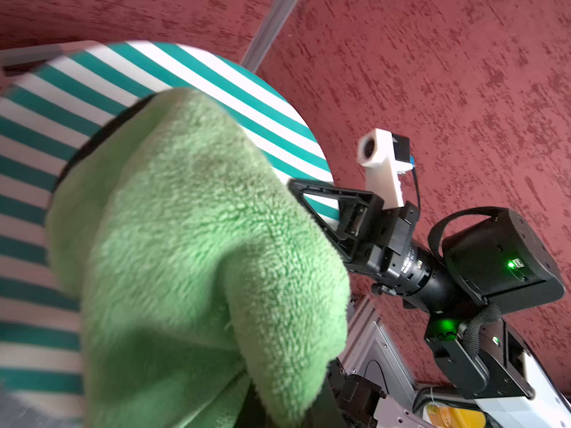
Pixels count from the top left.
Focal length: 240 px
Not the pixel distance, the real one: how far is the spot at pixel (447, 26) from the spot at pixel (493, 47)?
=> 3.3 inches.
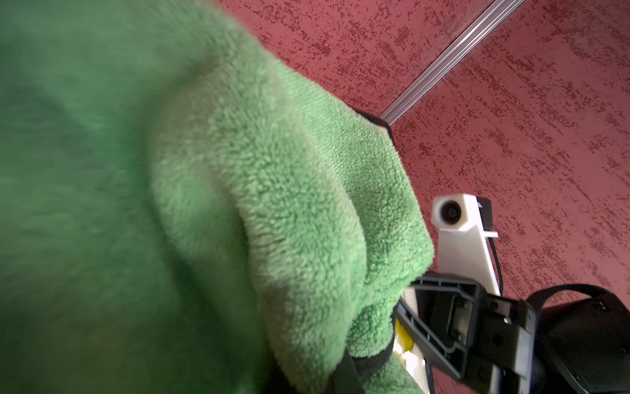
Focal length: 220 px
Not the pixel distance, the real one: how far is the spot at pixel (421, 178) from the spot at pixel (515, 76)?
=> 11.6 inches.
